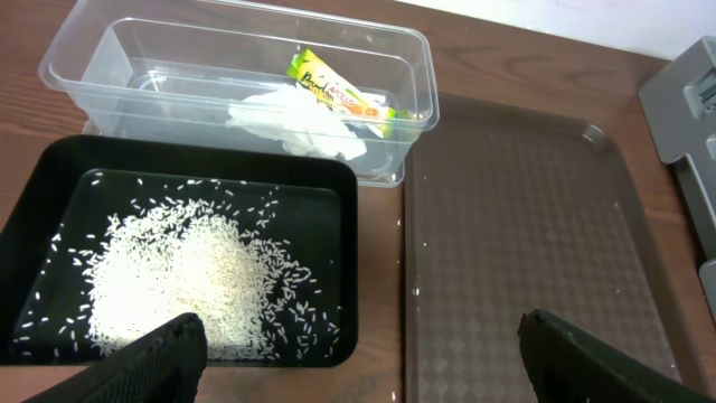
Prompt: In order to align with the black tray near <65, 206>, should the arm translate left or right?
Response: Left

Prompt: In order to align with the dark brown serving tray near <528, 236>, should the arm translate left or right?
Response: Right

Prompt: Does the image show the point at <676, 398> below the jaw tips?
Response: Yes

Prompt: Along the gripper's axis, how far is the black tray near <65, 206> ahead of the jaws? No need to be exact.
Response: Roughly 22 centimeters

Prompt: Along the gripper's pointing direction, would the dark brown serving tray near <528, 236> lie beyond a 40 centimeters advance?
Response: No

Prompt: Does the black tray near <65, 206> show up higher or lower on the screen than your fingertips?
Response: Higher

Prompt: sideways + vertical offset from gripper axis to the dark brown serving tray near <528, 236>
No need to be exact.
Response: Right 19 centimeters, then down 14 centimeters

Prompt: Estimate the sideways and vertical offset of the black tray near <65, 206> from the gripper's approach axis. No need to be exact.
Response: Left 26 centimeters, then down 7 centimeters

